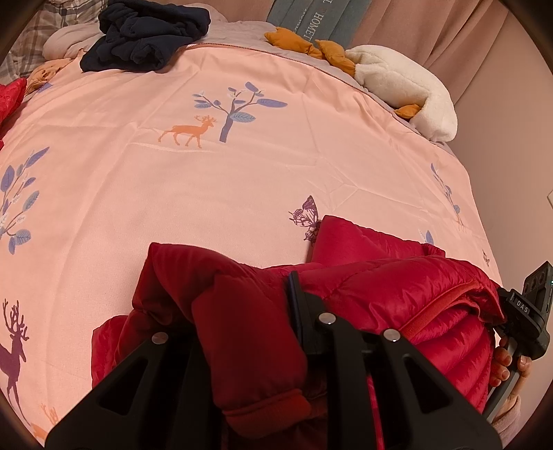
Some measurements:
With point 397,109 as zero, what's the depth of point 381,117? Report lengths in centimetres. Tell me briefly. Close to -7.2 cm.
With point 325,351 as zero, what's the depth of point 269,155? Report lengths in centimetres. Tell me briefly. Close to 18.6 cm.
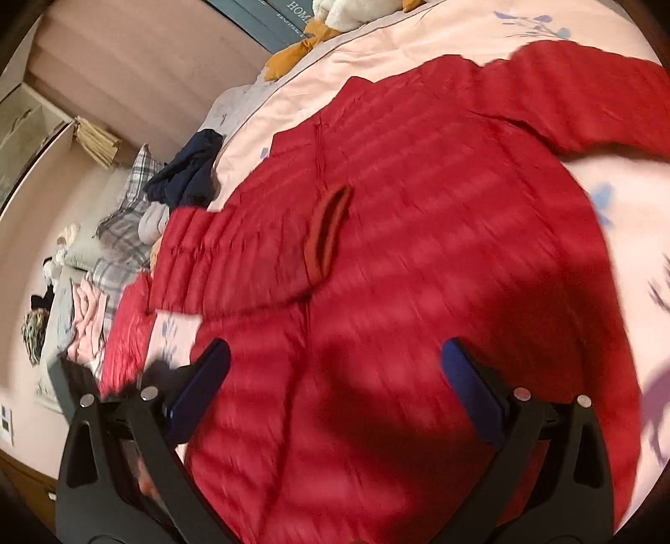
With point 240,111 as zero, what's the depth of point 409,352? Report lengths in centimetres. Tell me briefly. Close to -59.2 cm.
